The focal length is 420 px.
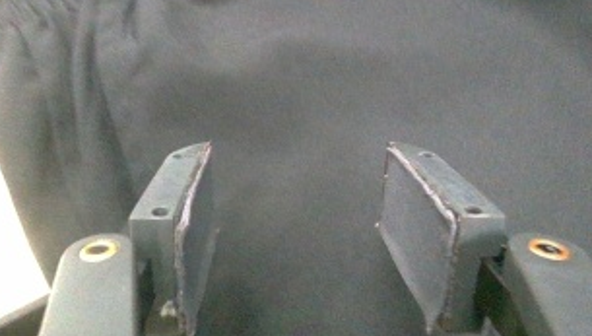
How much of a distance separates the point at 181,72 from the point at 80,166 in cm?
4.1

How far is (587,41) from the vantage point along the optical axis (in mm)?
159

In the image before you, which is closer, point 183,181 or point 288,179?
point 183,181

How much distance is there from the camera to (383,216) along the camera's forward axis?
0.103 meters

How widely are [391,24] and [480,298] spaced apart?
111 millimetres

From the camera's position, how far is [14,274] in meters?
0.114

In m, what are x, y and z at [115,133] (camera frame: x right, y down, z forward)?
(-0.054, -0.010, 0.122)

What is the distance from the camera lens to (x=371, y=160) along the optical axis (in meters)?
0.124

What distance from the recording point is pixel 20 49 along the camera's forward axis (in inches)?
5.11

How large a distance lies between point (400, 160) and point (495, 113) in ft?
0.210

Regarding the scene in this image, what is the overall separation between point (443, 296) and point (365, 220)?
0.039 meters

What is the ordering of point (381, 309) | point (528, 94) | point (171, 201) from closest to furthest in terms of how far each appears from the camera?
point (171, 201) < point (381, 309) < point (528, 94)

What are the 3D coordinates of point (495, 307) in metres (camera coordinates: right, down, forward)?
(0.031, 0.022, 0.070)

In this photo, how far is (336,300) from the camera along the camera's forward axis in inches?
4.06

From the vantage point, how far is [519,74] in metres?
0.149

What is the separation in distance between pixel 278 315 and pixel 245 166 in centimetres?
4.2

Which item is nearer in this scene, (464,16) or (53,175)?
(53,175)

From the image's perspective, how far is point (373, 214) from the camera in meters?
0.115

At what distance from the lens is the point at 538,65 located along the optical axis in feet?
0.497

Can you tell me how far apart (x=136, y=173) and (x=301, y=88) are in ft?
0.185

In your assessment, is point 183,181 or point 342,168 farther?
point 342,168

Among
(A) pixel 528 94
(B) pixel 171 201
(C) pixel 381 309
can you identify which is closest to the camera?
(B) pixel 171 201

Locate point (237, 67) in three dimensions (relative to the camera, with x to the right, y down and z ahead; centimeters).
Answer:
(-1.9, -3.2, 13.1)
